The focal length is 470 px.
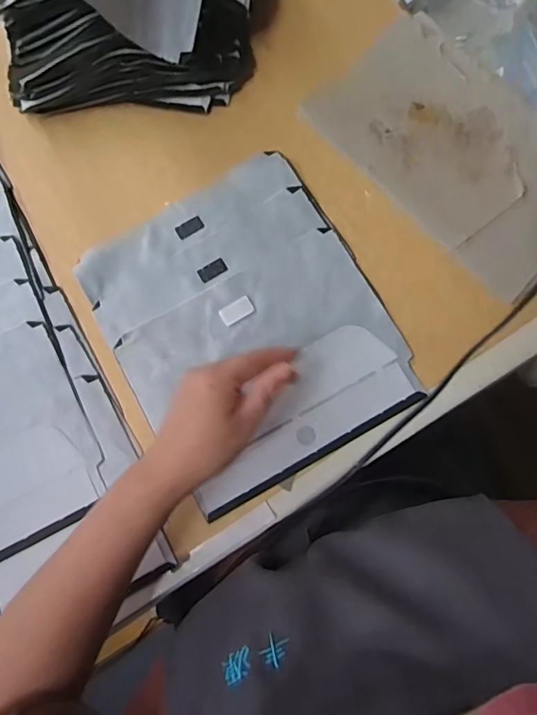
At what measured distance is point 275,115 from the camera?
1.704 feet

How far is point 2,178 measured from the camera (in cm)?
52.2

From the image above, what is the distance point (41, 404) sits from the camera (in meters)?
0.457

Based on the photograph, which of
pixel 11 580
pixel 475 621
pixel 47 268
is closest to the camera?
pixel 475 621

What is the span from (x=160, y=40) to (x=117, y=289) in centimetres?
23.6

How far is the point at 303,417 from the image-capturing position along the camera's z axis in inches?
17.34

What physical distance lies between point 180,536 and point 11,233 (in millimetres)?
359

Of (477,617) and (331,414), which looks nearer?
(477,617)

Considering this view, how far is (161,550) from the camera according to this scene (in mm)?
424

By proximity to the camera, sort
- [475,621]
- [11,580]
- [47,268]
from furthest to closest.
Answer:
[47,268]
[11,580]
[475,621]

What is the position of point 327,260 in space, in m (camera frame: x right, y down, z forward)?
(0.059, -0.097, 0.473)

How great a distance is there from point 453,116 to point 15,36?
18.71 inches

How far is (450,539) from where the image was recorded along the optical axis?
30.9cm

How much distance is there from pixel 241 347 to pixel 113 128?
11.77 inches

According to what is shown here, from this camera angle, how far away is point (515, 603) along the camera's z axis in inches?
10.05

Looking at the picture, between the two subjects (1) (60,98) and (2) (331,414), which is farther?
(1) (60,98)

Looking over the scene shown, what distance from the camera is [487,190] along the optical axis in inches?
18.83

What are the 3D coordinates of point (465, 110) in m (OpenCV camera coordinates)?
(0.210, -0.264, 0.505)

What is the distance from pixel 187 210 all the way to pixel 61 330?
180 mm

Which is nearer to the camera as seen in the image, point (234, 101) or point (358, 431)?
point (358, 431)

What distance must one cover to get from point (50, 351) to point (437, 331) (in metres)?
0.380

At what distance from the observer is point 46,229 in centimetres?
50.5

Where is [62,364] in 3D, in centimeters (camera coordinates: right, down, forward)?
(-20.3, 0.7, 46.6)
